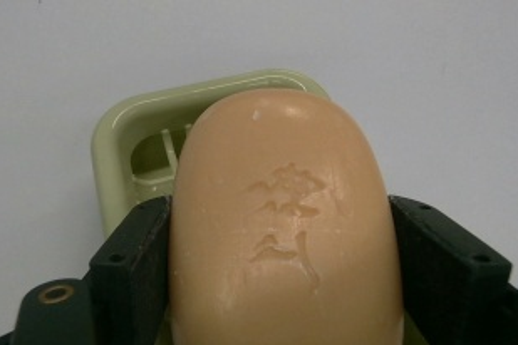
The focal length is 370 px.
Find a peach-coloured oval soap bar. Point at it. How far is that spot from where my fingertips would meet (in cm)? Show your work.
Where the fingertips would meet: at (272, 225), depth: about 11.4 cm
Peach-coloured oval soap bar: at (287, 310), depth: about 7.1 cm
Ahead = object depth - fingertip depth = 7.1 - 11.4 = -4.3 cm
Right of the fingertips: about -0.1 cm
Down from the fingertips: about 1.4 cm
Total distance = sqrt(ahead^2 + right^2 + down^2) = sqrt((-4.3)^2 + (-0.1)^2 + 1.4^2) = 4.5 cm
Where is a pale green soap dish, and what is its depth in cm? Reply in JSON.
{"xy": [143, 126], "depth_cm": 12.8}
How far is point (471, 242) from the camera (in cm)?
7.2
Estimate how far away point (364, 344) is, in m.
0.07
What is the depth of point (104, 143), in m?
0.12
